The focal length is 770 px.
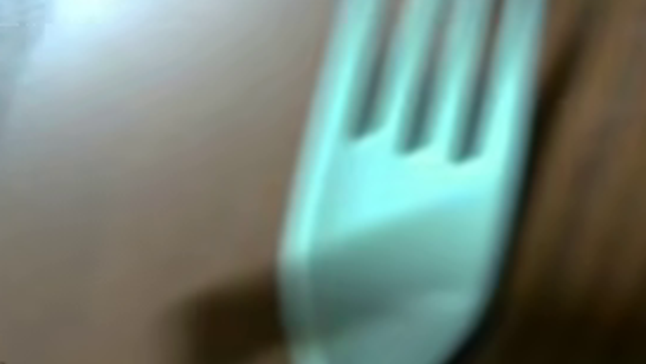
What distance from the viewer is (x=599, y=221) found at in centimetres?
9.3

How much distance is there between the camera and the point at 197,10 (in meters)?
0.10

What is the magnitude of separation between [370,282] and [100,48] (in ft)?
0.15

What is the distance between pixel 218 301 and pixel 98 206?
2.2cm

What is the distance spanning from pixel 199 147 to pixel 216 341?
0.095 ft

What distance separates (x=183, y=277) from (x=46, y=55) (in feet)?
0.12

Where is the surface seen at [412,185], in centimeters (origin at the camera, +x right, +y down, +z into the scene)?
(1.1, 0.0, 9.4)

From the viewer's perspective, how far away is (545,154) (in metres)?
0.09

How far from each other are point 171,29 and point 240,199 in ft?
0.08

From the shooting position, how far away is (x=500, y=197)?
9.3 cm

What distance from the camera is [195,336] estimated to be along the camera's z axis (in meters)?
0.11

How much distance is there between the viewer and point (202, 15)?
9.6 cm

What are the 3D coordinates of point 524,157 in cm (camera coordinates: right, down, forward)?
(2.4, -0.3, 9.3)

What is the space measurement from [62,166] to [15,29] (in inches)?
0.77

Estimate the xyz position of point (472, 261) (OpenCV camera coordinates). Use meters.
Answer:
(0.019, 0.010, 0.095)

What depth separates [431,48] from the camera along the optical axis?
0.09 meters

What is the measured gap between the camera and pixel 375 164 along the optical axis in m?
0.09

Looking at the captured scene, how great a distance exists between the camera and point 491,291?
99 mm
